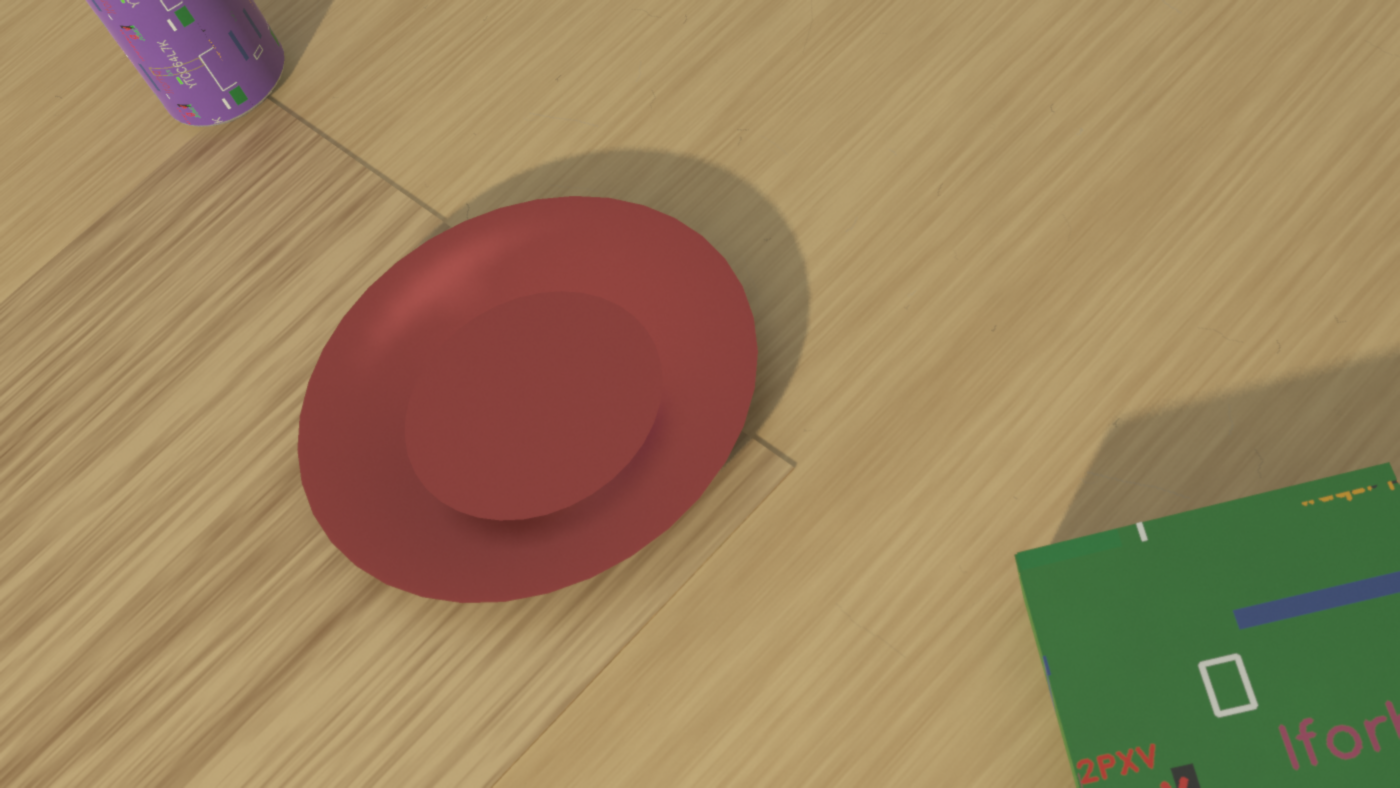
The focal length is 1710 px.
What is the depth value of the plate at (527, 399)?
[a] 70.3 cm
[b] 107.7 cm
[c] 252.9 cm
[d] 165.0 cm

[a]

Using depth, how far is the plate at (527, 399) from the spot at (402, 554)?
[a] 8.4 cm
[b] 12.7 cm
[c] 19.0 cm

[a]

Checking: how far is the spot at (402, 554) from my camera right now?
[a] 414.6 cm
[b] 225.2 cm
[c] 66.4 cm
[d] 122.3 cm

[c]

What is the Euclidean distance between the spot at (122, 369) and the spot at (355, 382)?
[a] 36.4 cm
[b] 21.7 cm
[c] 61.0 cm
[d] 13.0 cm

[d]

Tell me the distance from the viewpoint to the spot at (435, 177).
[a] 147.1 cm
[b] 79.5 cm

[b]

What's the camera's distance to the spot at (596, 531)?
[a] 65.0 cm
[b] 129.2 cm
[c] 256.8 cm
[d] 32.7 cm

[a]

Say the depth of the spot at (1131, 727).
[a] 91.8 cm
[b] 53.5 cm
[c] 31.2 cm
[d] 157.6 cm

[b]

